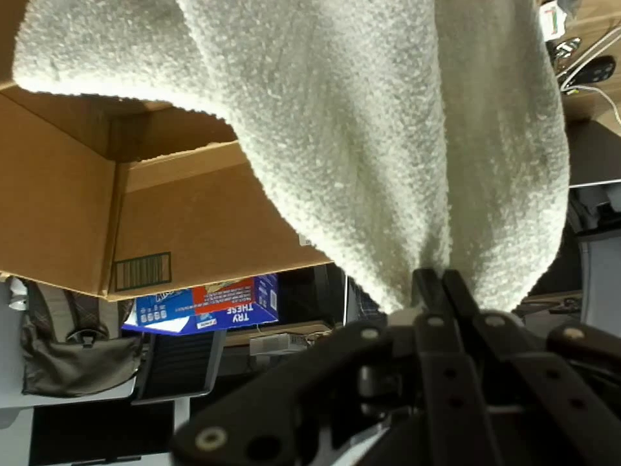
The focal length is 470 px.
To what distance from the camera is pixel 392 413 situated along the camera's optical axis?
0.401 feet

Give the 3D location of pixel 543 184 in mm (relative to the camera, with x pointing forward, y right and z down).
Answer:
(174, 89, -19)

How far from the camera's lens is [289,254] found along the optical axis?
21.26 inches

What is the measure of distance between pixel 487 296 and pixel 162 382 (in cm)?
210.9

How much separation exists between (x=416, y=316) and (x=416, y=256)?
38 millimetres

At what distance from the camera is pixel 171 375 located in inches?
80.49

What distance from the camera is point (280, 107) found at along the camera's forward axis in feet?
0.565

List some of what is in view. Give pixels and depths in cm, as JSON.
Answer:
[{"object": "white-cream cloth", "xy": [336, 129], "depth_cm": 17.4}]

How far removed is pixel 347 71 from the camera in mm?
178

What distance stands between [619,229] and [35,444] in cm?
282.8

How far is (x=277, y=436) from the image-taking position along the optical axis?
88 millimetres

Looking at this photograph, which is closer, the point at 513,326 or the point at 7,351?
the point at 513,326

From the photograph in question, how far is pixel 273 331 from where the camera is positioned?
2545 millimetres

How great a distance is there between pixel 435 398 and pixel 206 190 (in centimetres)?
53.4

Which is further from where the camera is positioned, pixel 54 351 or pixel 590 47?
pixel 54 351

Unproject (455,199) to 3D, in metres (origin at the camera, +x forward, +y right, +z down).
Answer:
(0.175, 0.055, -0.013)

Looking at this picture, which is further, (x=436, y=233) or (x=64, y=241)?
(x=64, y=241)

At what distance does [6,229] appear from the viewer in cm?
49.6
